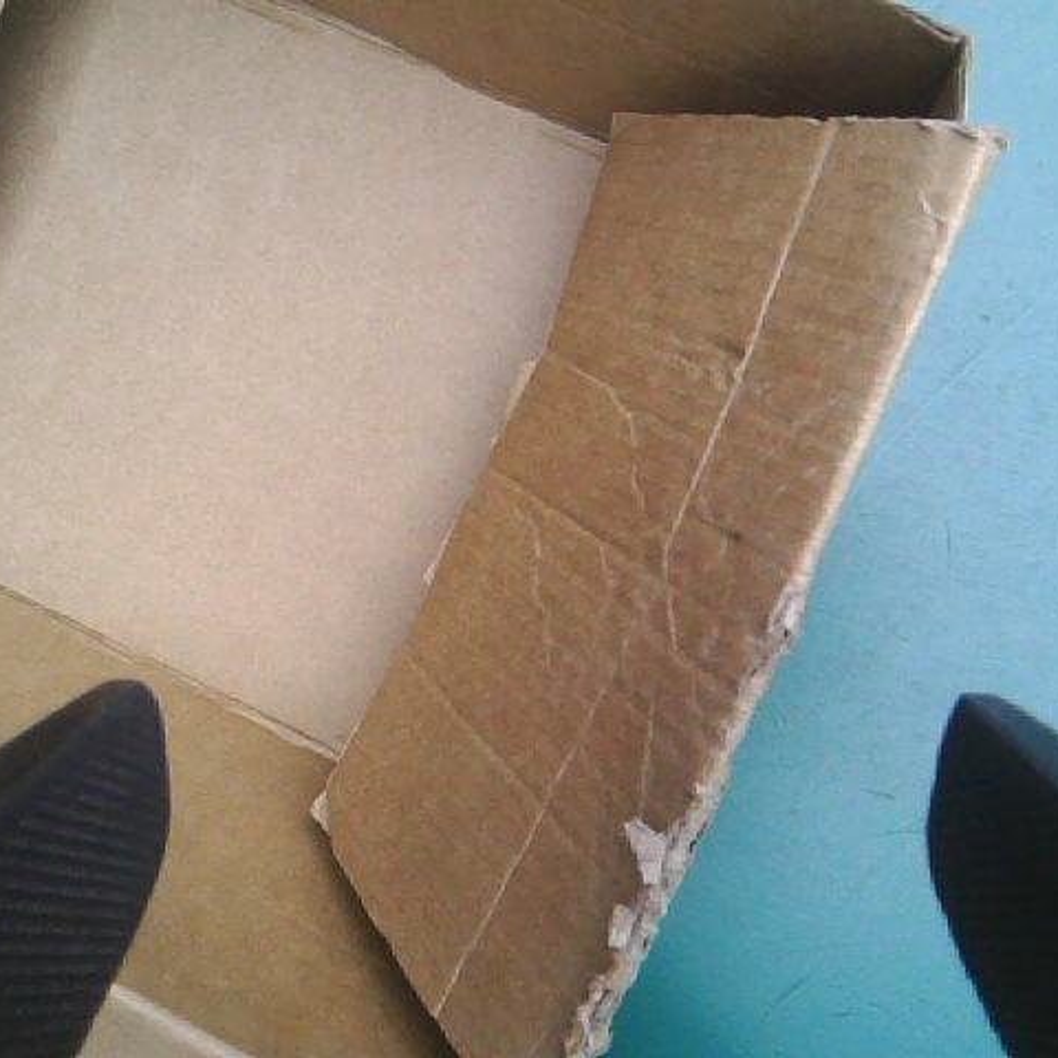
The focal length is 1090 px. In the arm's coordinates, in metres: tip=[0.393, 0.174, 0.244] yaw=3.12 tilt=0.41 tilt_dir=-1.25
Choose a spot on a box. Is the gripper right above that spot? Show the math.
Box: at (389, 380)
Spot straight below the gripper: (629, 619)
Error right in the picture ≈ -0.064 m
Error up in the picture ≈ 0.061 m
Picture right, in the arm's axes = (cos(yaw), sin(yaw)) = (cos(3.12), sin(3.12)) = (-1.000, 0.022)
Picture up, in the arm's axes = (-sin(yaw), cos(yaw)) = (-0.022, -1.000)
Move = error right × picture right + error up × picture up = -0.064 × (-1.000, 0.022) + 0.061 × (-0.022, -1.000) = (0.063, -0.062) m
Target = tip + move = (0.393, 0.174) + (0.063, -0.062) = (0.456, 0.112) m
Length of the move = √(0.063² + (-0.062)²) = 0.088 m
Lined up (within 0.02 m)? 0.088 ≥ 0.02, so no
